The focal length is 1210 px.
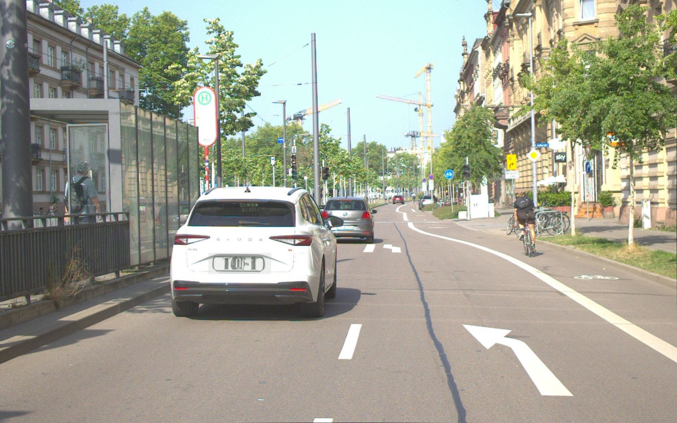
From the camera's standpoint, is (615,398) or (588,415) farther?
(615,398)

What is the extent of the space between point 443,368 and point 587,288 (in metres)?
9.85

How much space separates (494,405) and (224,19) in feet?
78.8

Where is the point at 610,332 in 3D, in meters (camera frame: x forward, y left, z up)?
(13.57, -3.08, -1.40)

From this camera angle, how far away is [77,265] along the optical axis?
586 inches

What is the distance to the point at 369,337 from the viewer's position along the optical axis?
1294 cm

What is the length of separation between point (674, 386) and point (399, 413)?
2615 mm

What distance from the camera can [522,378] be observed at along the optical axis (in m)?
10.0

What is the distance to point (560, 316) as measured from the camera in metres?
15.3

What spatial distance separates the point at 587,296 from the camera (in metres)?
18.3

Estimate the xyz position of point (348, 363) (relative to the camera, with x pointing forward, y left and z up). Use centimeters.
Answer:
(1084, -11, -140)

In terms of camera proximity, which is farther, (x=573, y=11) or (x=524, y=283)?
(x=573, y=11)

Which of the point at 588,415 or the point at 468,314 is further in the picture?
the point at 468,314

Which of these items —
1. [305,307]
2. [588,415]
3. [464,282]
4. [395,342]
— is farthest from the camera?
[464,282]

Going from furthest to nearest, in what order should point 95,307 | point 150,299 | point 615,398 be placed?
point 150,299 > point 95,307 > point 615,398

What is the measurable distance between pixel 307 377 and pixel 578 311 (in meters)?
6.92

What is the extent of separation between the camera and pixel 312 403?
343 inches

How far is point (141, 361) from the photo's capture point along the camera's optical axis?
10951mm

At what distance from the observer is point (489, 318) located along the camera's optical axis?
1494 centimetres

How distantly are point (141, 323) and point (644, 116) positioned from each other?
16.7 m

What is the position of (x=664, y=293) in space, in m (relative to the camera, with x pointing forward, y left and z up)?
(18.99, -5.15, -1.34)

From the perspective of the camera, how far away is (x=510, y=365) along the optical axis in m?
10.8

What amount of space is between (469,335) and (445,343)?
838mm
